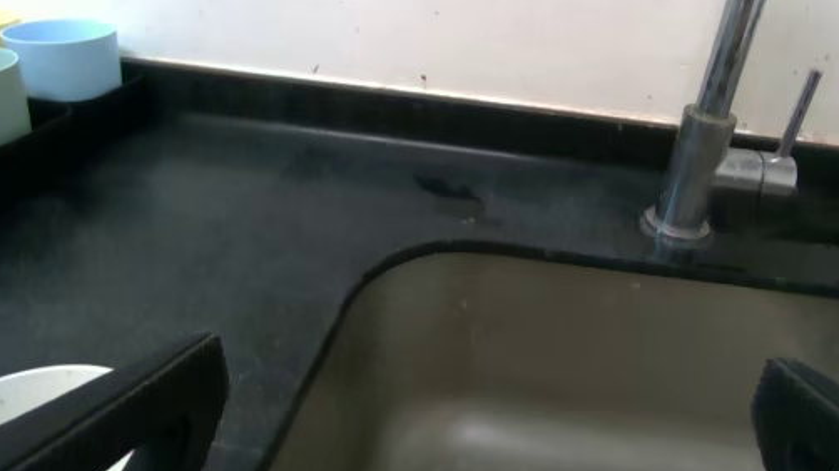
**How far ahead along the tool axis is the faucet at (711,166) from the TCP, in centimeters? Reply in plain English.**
Along where the gripper points, the separation between its tips and the faucet at (711,166) is 28.1 centimeters.

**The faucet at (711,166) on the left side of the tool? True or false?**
False.

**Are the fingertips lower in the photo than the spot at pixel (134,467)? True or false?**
False.

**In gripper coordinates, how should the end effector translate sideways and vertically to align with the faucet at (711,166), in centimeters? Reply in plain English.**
The sideways and vertical offset from the gripper's axis to the faucet at (711,166) is 15.1 centimeters right and 9.8 centimeters down.

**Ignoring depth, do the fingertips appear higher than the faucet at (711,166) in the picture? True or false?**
False.

